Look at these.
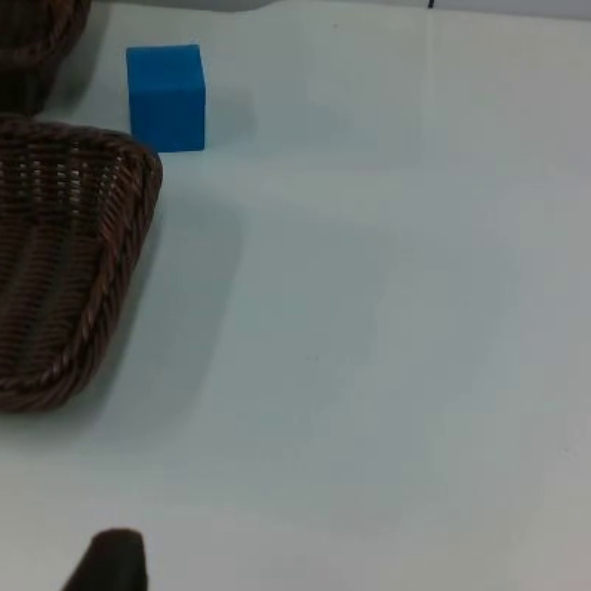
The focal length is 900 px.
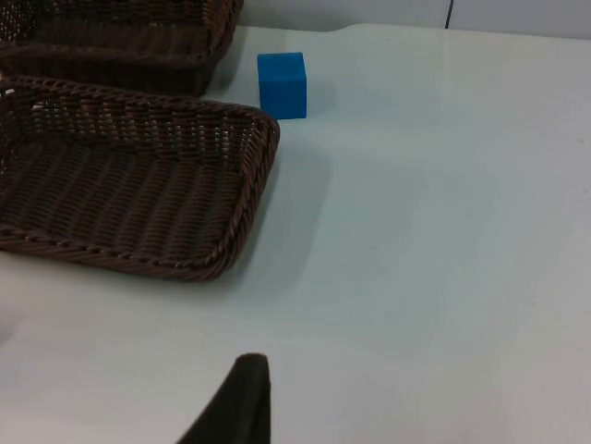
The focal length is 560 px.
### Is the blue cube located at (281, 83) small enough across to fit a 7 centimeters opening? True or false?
True

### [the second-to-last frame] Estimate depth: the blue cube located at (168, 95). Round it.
57 centimeters

